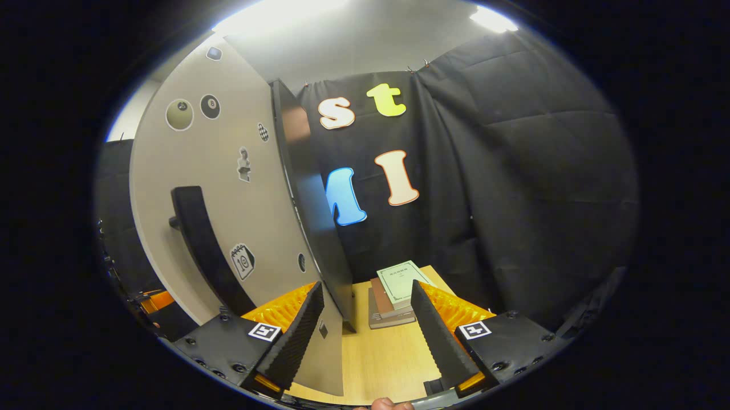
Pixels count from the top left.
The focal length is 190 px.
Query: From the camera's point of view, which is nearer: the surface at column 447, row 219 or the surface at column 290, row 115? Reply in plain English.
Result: The surface at column 290, row 115, it seems.
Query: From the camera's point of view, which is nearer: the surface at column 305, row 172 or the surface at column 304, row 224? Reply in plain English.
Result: The surface at column 304, row 224, it seems.
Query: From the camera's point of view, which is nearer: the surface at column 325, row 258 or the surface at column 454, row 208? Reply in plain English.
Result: The surface at column 325, row 258, it seems.
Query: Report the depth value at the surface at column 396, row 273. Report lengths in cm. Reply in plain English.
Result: The depth is 71 cm.
